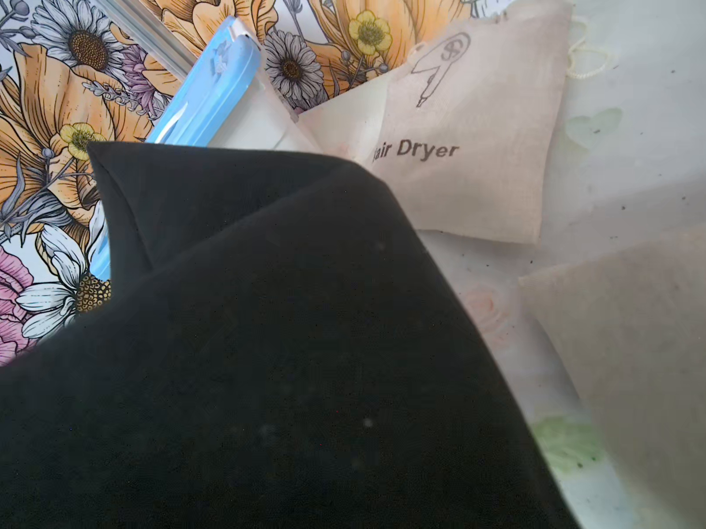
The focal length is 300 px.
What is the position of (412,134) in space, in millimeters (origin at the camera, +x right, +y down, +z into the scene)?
(47, -100, 254)

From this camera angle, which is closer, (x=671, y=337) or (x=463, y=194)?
(x=671, y=337)

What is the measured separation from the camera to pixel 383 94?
42.8 centimetres

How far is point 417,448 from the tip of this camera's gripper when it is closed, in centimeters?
5.0

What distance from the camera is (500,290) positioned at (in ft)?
0.772

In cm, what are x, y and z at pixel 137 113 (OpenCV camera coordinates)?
(-39.4, -25.6, 51.8)

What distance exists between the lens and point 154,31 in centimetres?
51.6

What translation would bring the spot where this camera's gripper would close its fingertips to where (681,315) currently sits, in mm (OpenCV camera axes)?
(131, -36, 30)

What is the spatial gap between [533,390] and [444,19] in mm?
423

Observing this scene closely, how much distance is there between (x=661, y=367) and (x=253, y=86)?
1.110ft

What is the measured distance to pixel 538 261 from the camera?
0.229m

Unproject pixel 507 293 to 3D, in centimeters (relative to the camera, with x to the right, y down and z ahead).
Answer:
(11.4, 2.1, 23.2)

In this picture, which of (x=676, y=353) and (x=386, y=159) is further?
(x=386, y=159)

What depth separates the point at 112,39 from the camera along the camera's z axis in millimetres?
488

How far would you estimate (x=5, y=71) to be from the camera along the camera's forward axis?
39.4cm

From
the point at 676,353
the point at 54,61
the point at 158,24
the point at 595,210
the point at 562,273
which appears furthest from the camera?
the point at 158,24

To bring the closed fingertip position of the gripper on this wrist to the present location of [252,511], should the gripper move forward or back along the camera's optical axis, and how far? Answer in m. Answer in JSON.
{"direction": "back", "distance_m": 0.052}

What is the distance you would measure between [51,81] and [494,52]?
24.14 inches

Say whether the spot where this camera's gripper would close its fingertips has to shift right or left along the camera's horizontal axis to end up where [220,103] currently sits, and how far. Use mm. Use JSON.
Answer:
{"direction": "left", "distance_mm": 120}

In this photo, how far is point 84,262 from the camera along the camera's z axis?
1.522ft

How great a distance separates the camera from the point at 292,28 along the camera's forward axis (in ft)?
1.523

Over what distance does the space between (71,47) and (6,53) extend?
82 millimetres

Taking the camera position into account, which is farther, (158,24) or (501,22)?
(158,24)

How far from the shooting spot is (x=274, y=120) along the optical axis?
319mm

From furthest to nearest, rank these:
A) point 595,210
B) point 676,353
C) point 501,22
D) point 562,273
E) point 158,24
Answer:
point 158,24 > point 501,22 > point 595,210 > point 562,273 > point 676,353

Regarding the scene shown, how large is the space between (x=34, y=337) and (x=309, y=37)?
2.016 ft

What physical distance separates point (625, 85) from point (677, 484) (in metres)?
0.254
